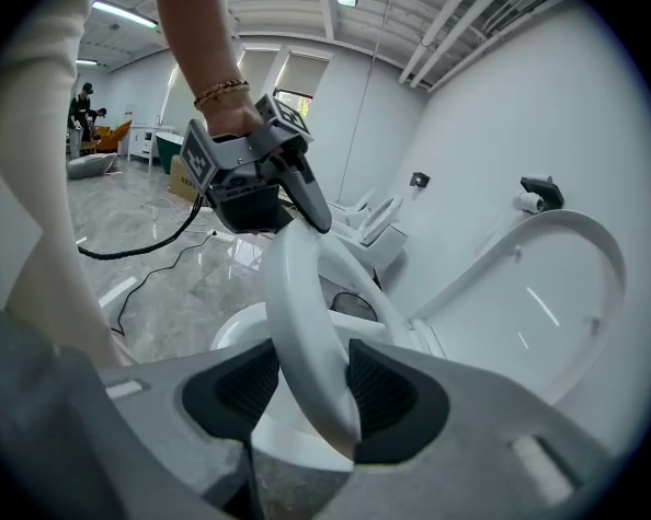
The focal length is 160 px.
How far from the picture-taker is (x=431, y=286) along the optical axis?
86.5 cm

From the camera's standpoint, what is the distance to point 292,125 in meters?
0.156

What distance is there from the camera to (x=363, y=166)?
7.356 feet

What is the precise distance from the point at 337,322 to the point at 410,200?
153.5 centimetres

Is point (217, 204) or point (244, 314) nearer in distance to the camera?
point (217, 204)

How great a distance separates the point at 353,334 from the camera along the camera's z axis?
0.428 meters

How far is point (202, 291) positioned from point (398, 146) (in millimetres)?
2808

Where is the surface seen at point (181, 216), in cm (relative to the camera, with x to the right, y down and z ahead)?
(-132.7, -41.1, 119.5)

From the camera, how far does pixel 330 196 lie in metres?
2.504

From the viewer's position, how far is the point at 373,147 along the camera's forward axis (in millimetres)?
2096

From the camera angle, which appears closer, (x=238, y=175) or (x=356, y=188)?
(x=238, y=175)

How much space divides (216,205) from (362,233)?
3.890 feet

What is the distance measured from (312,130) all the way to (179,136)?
2.528 meters

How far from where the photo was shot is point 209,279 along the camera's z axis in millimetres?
837

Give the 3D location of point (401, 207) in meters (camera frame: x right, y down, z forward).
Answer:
(0.808, -0.552, 1.642)

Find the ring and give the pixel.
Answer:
(300,300)

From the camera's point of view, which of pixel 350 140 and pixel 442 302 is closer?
pixel 442 302

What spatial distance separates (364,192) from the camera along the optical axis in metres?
2.398
